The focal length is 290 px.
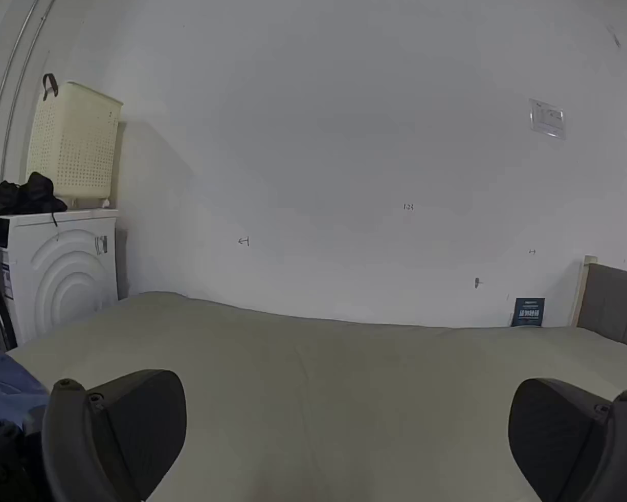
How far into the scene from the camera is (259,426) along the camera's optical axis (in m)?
0.484

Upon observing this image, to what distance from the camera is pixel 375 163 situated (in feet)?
3.494

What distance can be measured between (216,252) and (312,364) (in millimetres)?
661

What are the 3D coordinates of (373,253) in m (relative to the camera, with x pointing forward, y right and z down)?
(1.111, 0.231, 0.009)

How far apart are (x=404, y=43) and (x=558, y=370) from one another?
1.365 metres

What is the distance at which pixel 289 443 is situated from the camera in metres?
0.441

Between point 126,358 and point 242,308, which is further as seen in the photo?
point 242,308

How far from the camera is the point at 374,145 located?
1.056 meters

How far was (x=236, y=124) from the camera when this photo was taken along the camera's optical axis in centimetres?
110.1

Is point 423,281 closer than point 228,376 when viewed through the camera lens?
No

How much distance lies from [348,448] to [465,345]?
0.632 meters

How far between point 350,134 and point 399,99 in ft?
0.826

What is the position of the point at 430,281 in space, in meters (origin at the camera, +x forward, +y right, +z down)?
(1.100, 0.468, 0.125)

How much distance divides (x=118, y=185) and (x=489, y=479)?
65.35 inches

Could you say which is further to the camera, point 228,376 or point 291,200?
point 291,200

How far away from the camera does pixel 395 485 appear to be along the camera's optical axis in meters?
0.343

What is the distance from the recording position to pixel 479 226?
1.051m

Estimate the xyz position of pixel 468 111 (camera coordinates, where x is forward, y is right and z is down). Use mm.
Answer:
(992, 631, -584)

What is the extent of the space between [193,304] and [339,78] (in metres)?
1.083

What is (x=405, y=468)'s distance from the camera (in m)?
0.378

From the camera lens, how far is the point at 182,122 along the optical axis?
1124mm
